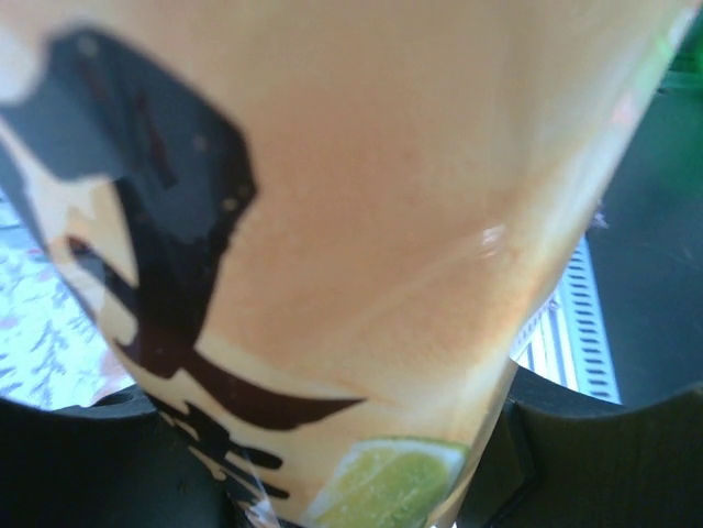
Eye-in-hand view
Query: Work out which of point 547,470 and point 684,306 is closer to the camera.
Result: point 547,470
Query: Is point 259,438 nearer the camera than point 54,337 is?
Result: yes
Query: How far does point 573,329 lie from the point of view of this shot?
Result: 46.2 cm
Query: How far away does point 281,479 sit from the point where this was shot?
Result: 7.1 cm
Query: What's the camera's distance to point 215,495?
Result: 8.4 cm
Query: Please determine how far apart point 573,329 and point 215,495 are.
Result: 46.5 cm
